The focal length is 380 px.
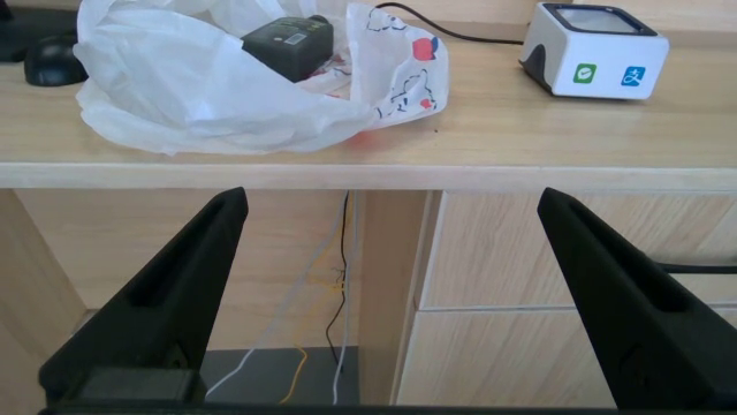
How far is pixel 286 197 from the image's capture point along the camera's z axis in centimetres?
77.0

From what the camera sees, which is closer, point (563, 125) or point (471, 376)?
point (563, 125)

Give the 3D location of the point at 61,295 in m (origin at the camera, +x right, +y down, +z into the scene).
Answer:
(-0.713, 0.189, 0.865)

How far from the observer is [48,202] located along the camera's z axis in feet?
2.49

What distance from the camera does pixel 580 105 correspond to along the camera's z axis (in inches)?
13.39

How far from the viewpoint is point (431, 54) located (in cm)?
31.2

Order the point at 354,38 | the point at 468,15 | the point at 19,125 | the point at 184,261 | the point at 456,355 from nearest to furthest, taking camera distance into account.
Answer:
1. the point at 184,261
2. the point at 19,125
3. the point at 354,38
4. the point at 456,355
5. the point at 468,15

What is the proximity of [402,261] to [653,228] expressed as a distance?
0.731 ft

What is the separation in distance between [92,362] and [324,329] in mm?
1030

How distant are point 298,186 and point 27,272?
869mm

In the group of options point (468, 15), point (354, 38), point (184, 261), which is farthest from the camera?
point (468, 15)

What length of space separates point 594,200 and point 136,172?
1.060 ft

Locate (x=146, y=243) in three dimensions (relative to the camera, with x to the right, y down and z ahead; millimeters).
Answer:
(-496, 66, 839)

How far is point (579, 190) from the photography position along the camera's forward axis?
0.909ft

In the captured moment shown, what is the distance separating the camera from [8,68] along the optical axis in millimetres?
339

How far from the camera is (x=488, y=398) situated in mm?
488

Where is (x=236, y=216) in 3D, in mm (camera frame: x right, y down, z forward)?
(-41, 0, 119)

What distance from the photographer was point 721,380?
63mm

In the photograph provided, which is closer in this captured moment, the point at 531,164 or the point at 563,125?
the point at 531,164

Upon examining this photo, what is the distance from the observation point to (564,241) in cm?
11.5

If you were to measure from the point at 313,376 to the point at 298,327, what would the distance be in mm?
137

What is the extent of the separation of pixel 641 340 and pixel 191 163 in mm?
234

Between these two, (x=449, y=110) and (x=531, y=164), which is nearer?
(x=531, y=164)
